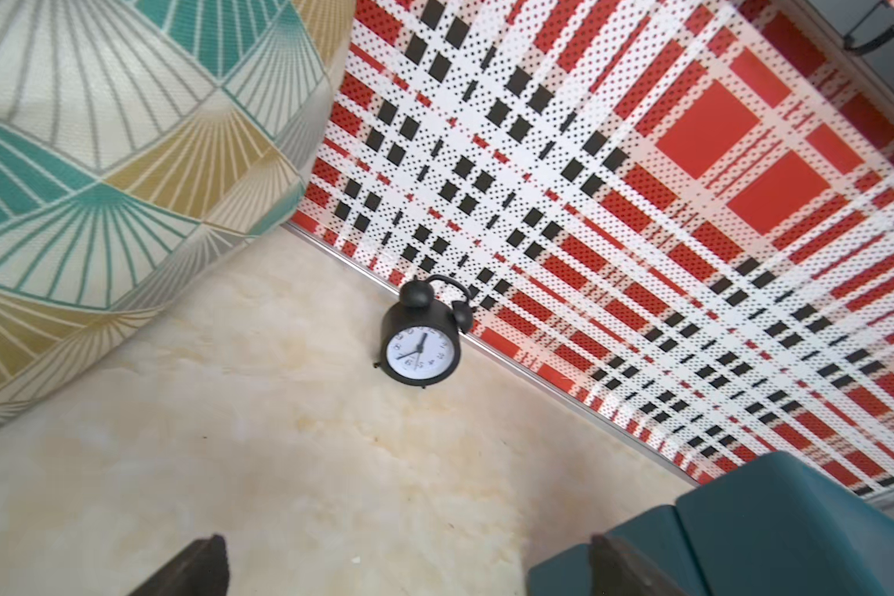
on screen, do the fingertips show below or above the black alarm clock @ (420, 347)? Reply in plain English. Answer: The fingertips appear below the black alarm clock @ (420, 347) in the image.
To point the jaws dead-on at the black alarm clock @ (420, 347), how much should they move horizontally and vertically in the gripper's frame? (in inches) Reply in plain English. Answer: The sideways and vertical offset from the gripper's axis to the black alarm clock @ (420, 347) is 0.7 in to the right and 4.3 in down.
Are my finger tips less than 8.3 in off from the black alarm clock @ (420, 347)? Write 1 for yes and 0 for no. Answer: 0
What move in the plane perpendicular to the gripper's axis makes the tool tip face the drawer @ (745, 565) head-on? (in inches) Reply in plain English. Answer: About 7.3 in to the right and 4.4 in down.
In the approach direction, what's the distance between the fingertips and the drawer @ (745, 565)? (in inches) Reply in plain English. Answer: About 3.0 in along the axis.
